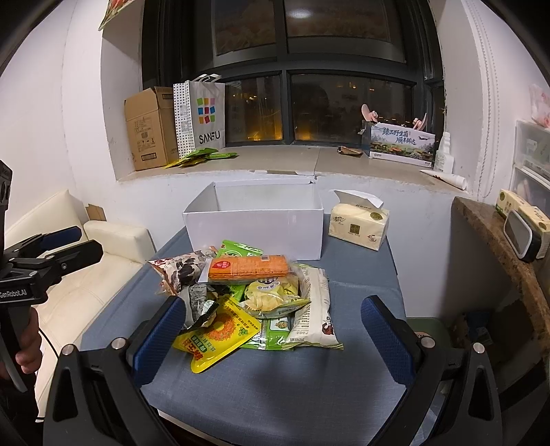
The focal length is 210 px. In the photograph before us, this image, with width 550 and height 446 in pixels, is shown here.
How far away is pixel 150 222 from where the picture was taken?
0.86 meters

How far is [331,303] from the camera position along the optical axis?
13.45 inches

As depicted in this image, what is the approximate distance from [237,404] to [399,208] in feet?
2.05

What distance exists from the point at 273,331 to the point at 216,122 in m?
1.09

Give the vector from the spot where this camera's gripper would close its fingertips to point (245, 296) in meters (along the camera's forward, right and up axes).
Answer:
(0.169, -0.038, -0.049)

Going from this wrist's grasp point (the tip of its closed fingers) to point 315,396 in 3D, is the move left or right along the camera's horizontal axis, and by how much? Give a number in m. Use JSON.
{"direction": "right", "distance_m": 0.054}

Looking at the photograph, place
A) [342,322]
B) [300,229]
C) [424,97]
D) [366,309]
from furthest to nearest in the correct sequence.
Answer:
[424,97] > [300,229] > [342,322] > [366,309]

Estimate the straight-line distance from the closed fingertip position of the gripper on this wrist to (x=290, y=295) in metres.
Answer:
0.17

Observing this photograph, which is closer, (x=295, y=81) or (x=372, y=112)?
(x=372, y=112)

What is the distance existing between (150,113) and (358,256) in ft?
3.23

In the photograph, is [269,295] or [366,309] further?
[269,295]

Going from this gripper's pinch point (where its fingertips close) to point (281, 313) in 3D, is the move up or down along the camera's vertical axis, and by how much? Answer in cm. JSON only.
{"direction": "down", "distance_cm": 7.1}

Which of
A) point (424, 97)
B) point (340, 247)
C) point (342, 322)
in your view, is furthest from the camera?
point (424, 97)

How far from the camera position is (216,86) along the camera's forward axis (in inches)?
34.72

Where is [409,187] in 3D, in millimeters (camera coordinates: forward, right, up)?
(507, 403, 144)

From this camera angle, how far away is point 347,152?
2.551 ft

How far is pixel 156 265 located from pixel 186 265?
51 millimetres

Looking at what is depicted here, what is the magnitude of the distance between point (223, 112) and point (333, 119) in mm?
606

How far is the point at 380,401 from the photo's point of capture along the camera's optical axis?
183mm

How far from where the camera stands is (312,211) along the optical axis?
384 millimetres

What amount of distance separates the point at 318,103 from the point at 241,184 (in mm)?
715

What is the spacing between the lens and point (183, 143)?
87.5 cm

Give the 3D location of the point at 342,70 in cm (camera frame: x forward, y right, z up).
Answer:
(74.8, 34.5, 81.3)

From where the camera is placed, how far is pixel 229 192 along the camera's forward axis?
1.924ft

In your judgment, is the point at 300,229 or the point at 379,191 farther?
the point at 379,191

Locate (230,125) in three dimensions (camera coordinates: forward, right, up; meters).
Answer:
(1.091, -0.240, 0.652)

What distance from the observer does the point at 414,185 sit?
50.0cm
